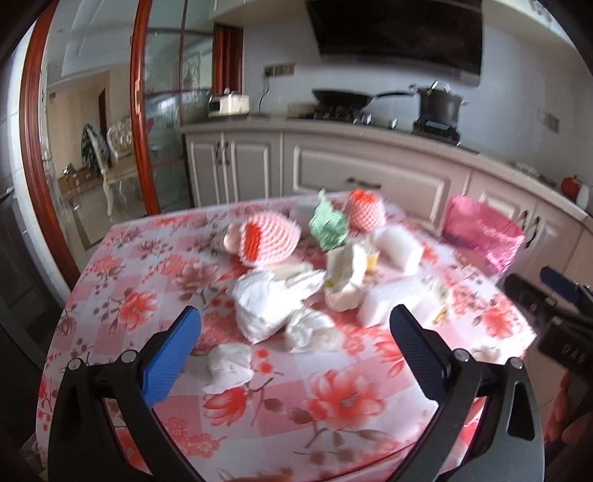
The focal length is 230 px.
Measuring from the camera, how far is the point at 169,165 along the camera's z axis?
141.6cm

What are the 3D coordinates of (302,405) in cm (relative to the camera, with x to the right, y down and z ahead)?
(0.7, 16.5, 19.2)

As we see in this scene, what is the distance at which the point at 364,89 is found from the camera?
1074mm

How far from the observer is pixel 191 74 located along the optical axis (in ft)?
3.966

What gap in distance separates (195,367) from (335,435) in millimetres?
171

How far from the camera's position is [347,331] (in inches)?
10.73

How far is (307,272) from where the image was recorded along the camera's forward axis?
0.307 m

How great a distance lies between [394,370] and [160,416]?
270 mm

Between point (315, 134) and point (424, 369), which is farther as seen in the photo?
point (315, 134)

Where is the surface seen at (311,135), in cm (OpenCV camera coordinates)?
(6.4, -42.5, 83.0)

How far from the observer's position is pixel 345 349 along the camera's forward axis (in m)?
0.251

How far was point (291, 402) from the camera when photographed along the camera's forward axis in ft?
0.638

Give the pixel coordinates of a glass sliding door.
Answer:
(163, 122)

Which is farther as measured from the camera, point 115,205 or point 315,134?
point 115,205

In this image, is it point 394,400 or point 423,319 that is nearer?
point 394,400

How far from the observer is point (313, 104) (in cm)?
100.9

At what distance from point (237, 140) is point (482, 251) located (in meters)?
1.102

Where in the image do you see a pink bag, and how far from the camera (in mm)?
(482, 232), 376 mm

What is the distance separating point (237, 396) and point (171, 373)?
15.9 cm
